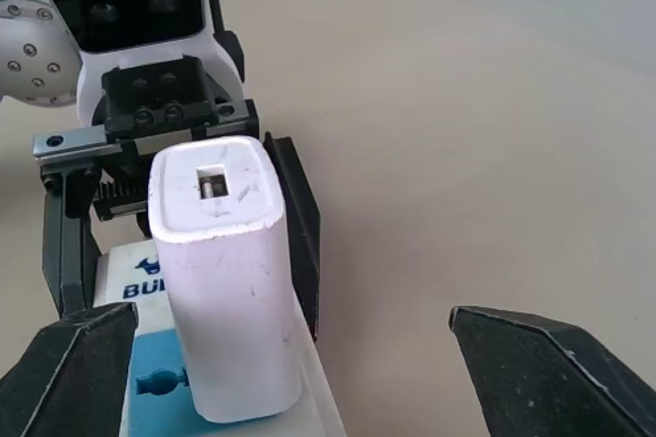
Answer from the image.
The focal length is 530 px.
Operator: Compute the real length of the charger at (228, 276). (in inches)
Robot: 2
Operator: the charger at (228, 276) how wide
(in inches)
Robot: 1
